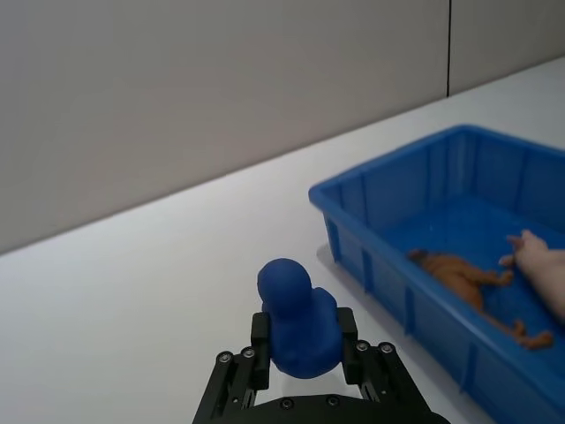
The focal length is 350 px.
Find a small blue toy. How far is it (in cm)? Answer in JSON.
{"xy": [306, 340], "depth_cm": 15.7}
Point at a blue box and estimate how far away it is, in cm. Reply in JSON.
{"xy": [463, 187], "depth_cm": 33.5}
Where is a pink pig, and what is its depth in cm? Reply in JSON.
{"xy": [540, 262], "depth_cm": 22.2}
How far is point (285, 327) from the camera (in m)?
0.158
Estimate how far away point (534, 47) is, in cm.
60.1
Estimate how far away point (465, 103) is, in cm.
55.5
